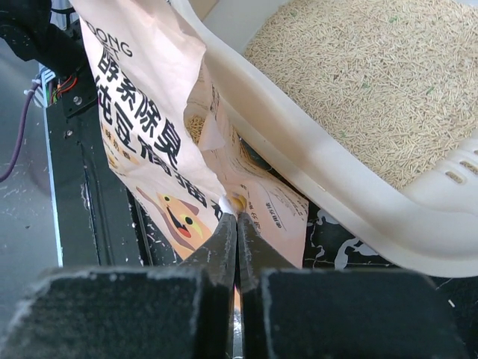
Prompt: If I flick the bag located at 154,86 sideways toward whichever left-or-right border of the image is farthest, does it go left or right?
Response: right

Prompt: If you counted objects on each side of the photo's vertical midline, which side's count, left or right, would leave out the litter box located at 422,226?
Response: left

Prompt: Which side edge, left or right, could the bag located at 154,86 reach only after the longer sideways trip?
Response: right

